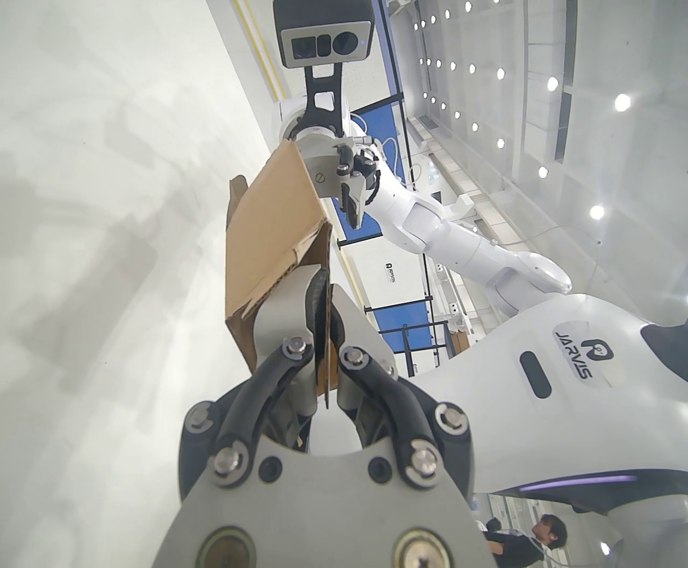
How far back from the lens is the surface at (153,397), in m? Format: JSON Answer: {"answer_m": 0.237}
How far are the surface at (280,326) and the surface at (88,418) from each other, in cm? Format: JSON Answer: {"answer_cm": 20.1}
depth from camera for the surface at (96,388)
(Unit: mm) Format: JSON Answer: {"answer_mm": 192}
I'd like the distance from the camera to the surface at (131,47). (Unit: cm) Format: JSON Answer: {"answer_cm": 26.8}
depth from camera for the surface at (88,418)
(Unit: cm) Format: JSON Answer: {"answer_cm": 18.2}
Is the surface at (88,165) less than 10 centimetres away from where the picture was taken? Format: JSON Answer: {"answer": false}
